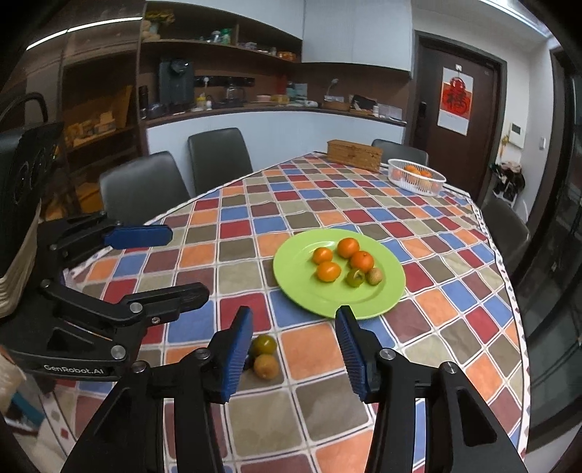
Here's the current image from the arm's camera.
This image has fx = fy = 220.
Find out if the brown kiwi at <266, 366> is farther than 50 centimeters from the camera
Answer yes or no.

no

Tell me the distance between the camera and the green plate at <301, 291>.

It's about 32.0 centimeters away.

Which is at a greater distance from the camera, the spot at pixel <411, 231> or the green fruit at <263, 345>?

the spot at pixel <411, 231>

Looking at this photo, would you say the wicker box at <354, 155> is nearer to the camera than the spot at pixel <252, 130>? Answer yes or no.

yes

